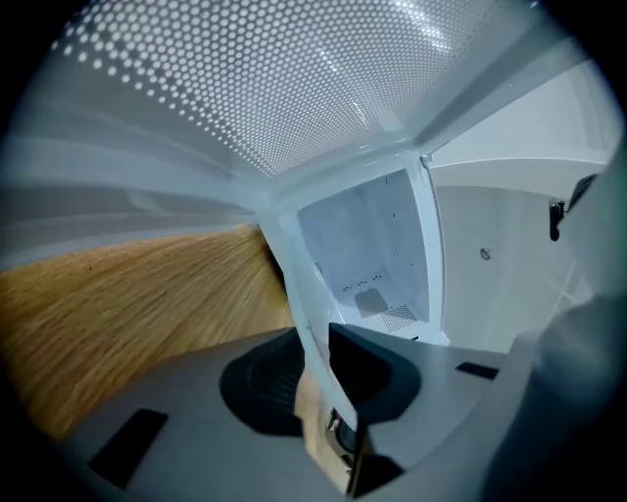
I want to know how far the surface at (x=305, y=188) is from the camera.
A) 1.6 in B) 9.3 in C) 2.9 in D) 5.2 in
D)
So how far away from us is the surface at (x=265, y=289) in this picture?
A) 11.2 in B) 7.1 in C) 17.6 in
B)
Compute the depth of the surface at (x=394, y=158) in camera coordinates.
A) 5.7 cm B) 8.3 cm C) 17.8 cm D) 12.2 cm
D)
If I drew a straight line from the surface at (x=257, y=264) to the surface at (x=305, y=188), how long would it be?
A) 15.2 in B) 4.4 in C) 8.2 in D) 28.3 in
B)
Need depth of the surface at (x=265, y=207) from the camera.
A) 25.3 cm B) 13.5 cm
B)
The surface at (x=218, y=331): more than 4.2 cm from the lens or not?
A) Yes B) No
A)
